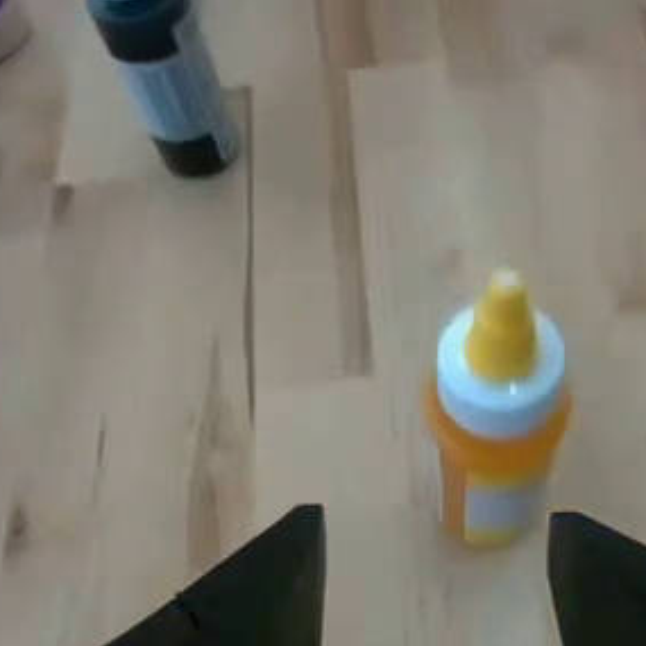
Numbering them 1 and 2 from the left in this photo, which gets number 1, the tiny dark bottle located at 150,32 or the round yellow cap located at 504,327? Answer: the tiny dark bottle
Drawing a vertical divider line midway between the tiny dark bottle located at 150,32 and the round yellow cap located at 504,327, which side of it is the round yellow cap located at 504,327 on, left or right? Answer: right
